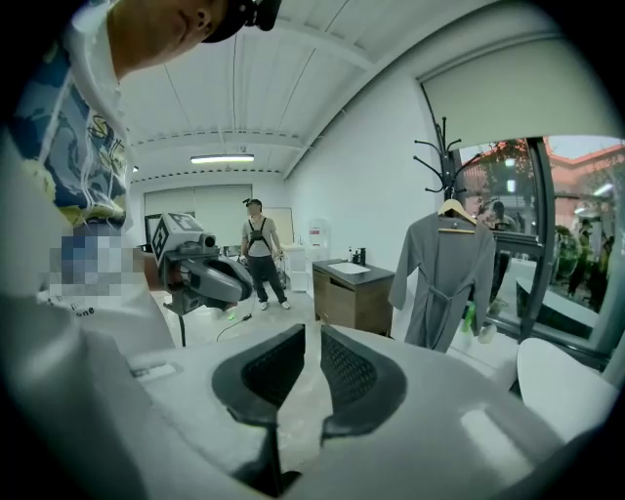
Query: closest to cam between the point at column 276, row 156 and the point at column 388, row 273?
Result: the point at column 388, row 273
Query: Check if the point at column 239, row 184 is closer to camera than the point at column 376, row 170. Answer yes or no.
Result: no
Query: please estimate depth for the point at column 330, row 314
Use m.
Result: 1.34 meters
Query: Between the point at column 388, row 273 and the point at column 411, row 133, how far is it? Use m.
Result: 1.17 meters
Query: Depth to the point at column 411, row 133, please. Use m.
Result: 0.84 meters
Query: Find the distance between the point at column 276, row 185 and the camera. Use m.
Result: 4.07 meters
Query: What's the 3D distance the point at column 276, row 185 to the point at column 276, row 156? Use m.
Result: 1.06 meters
